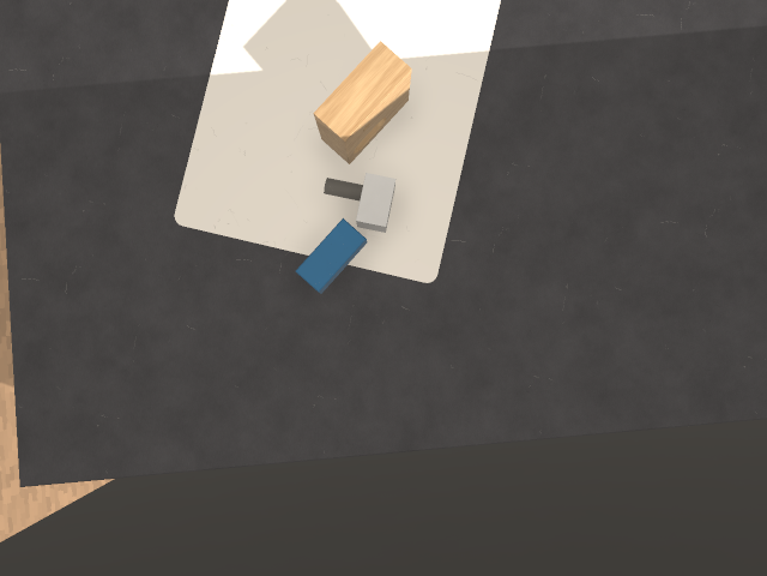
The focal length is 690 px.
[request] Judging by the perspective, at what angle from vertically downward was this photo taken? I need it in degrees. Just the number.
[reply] 3
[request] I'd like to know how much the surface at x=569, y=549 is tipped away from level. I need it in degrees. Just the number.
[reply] 90
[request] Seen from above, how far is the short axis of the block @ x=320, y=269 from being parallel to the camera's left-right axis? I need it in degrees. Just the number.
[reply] 40
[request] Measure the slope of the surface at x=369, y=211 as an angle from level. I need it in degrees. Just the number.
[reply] 0
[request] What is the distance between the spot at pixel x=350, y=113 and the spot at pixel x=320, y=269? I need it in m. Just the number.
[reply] 0.199
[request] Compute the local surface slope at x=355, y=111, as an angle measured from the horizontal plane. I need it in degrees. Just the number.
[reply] 0
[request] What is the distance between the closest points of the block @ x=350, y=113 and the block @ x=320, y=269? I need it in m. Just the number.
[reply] 0.080
